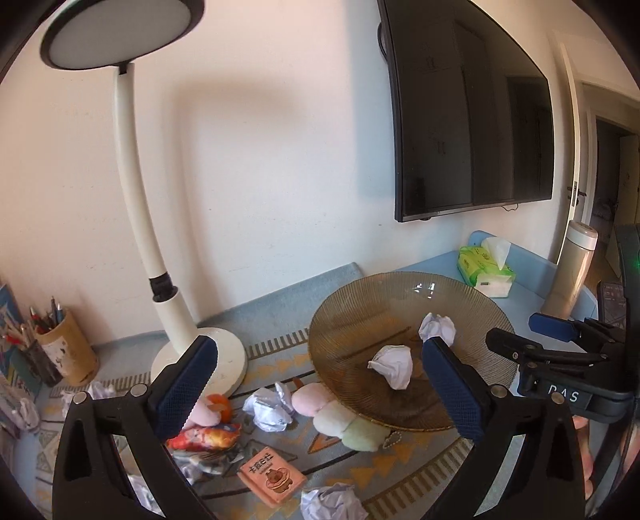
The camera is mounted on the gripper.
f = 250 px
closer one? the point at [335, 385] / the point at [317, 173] The point at [335, 385].
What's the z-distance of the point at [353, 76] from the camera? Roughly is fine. 13 inches.
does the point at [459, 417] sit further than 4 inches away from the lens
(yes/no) No.
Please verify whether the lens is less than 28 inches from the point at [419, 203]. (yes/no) Yes.
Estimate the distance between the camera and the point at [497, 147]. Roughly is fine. 15 inches.
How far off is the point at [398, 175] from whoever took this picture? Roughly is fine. 13 inches.
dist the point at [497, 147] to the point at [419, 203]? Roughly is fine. 12 inches.
